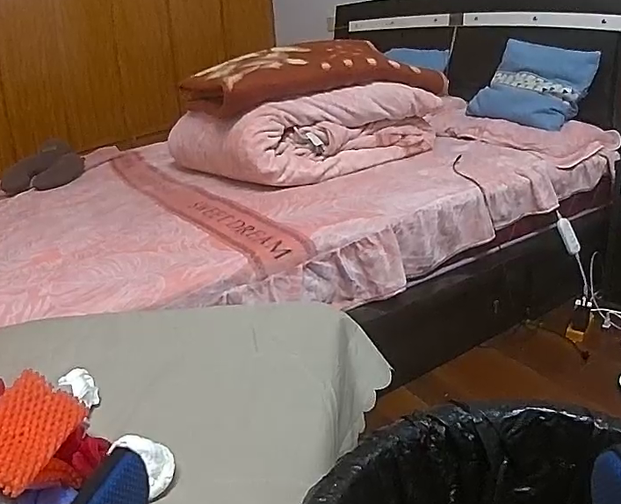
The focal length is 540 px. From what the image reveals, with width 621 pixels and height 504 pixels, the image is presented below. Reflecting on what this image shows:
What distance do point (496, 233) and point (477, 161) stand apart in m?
0.245

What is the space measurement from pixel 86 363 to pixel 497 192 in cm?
107.4

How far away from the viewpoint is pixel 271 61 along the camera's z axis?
1474 millimetres

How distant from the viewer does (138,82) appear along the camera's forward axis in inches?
129.19

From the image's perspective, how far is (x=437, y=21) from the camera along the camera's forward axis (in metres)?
2.275

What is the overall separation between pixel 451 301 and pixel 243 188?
627 millimetres

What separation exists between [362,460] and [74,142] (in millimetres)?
3307

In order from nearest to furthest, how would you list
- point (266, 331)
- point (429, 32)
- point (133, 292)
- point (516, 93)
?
1. point (266, 331)
2. point (133, 292)
3. point (516, 93)
4. point (429, 32)

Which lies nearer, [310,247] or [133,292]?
[133,292]

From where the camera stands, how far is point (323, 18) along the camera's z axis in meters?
3.117

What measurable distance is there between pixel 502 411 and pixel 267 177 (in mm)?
1023

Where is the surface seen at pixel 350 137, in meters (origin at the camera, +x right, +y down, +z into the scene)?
(0.108, -0.320, 1.475)

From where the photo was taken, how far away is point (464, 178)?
1.366m

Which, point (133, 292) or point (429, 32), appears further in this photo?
point (429, 32)

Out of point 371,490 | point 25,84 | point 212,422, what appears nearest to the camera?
point 371,490

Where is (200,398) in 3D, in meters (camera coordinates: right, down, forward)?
(-0.117, 0.150, 0.538)

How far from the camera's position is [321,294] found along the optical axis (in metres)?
1.117

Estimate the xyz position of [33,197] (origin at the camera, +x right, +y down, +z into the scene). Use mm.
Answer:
(-1023, -220, 1794)

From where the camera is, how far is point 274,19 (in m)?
3.602

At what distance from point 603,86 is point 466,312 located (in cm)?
99.5

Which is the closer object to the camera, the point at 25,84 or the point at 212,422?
the point at 212,422

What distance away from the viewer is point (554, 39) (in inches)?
69.65

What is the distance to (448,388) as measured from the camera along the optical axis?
1258mm
